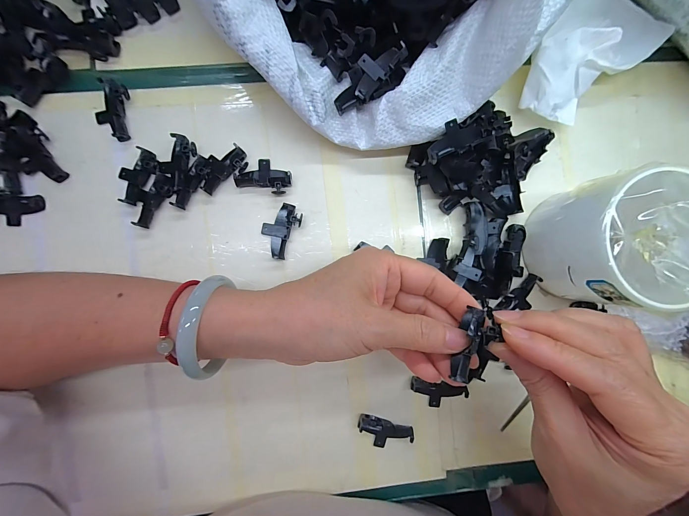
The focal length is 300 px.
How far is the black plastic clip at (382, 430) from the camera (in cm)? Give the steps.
Edges: (357, 426), (413, 442)
Actual span ≈ 4.4 cm
Span in pixels = √((413 - 357)² + (442 - 426)²) = 58 px
Distance from the camera = focal length × actual span / span in pixels = 300 × 4.4 / 58 = 22.8 cm
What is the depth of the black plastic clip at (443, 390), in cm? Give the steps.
Edges: (410, 385), (468, 397)
Actual span ≈ 4.5 cm
Span in pixels = √((468 - 410)² + (397 - 385)²) = 59 px
Distance from the camera = focal length × actual span / span in pixels = 300 × 4.5 / 59 = 22.9 cm
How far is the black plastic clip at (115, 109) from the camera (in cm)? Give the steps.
Edges: (113, 79), (114, 137)
Actual span ≈ 4.3 cm
Span in pixels = √((114 - 113)² + (137 - 79)²) = 58 px
Distance from the camera = focal length × actual span / span in pixels = 300 × 4.3 / 58 = 22.2 cm
